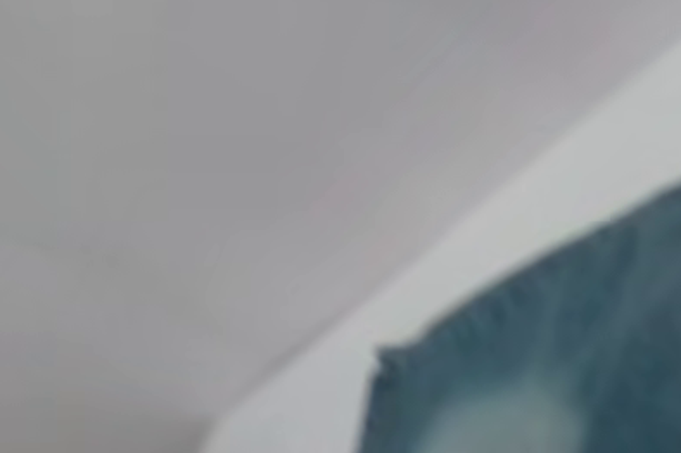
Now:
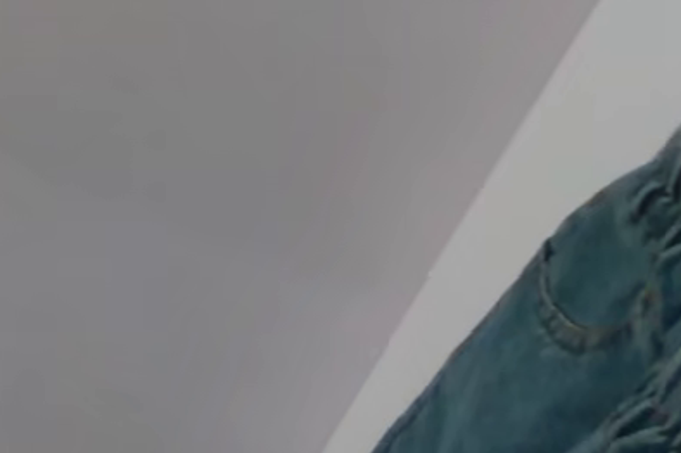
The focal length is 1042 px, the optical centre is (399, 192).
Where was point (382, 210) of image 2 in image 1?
[598, 6]
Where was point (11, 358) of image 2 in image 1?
[166, 71]
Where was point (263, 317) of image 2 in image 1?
[434, 87]
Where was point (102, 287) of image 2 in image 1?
[275, 23]
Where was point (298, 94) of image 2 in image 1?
out of view
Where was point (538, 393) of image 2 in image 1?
out of view
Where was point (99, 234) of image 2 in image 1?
out of view
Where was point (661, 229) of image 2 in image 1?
out of view
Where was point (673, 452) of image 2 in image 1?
out of view
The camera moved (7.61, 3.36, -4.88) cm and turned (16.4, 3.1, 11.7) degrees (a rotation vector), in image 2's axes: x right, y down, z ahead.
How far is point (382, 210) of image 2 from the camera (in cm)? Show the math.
Same point in image 1: (598, 6)
Lens distortion: small
Corrected for the turn = (598, 6) rotated by (-16.4, -3.1, -11.7) degrees = (527, 275)
Parallax in x = 527 - 382 = 145 px
Pixels from centre = 527 - 399 = 128 px
Depth = (focal length · move right - pixels from centre · move ahead) / parallax = (1042 · 7.61 - 128 · (-4.88)) / 145 = (7929.62 - (-624.64)) / 145 = 8554.26 / 145 = 59.0 cm
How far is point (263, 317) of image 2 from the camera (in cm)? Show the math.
Same point in image 1: (434, 87)
Lens distortion: small
Corrected for the turn = (434, 87) rotated by (-16.4, -3.1, -11.7) degrees = (386, 387)
Parallax in x = 386 - 263 = 123 px
Pixels from centre = 386 - 399 = -13 px
Depth = (focal length · move right - pixels from centre · move ahead) / parallax = (1042 · 7.61 - (-13) · (-4.88)) / 123 = (7929.62 - 63.44) / 123 = 7866.18 / 123 = 64.0 cm
